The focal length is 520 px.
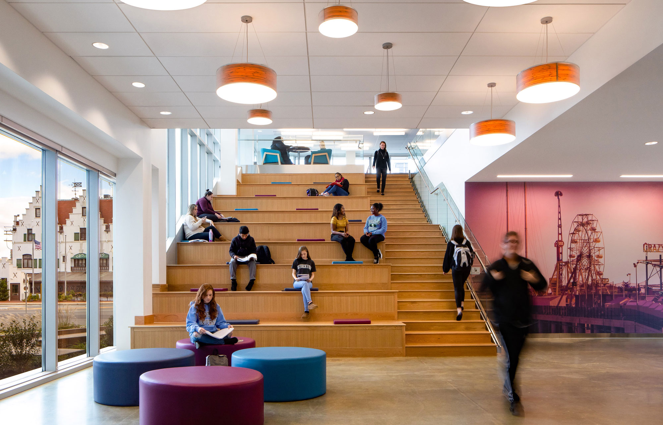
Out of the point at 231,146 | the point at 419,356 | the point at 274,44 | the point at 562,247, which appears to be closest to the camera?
the point at 274,44

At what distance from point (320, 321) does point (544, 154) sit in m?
4.87

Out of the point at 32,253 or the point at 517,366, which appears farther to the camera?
the point at 32,253

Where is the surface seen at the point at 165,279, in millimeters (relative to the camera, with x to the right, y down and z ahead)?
(-3184, 1282, 9961)

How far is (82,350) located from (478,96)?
7077 mm

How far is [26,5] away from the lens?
5.03 m

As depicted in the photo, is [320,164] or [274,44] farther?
[320,164]

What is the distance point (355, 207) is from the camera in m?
13.7

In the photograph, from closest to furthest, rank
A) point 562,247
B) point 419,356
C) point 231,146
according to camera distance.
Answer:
point 419,356 → point 562,247 → point 231,146

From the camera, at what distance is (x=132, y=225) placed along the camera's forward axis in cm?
861

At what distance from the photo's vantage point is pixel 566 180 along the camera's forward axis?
11.7 meters

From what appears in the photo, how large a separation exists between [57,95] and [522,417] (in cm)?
596

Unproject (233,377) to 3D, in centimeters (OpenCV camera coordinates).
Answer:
(-84, 141, 444)

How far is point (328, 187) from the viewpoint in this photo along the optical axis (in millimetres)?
14477

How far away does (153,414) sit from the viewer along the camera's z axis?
414cm

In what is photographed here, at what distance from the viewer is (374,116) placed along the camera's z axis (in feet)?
29.4

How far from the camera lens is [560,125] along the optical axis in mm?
7211

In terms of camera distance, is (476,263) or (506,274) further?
(476,263)

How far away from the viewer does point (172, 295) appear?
30.3 ft

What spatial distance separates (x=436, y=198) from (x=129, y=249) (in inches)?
294

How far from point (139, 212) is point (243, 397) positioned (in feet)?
17.1

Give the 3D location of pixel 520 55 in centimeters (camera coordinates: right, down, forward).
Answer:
(232, -193, 636)

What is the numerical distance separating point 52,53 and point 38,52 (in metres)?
0.37
